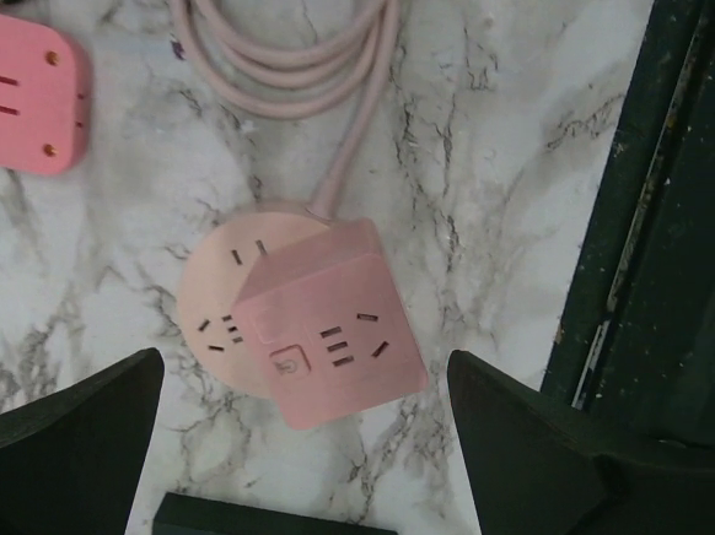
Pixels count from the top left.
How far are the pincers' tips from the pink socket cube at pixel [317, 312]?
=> 29 millimetres
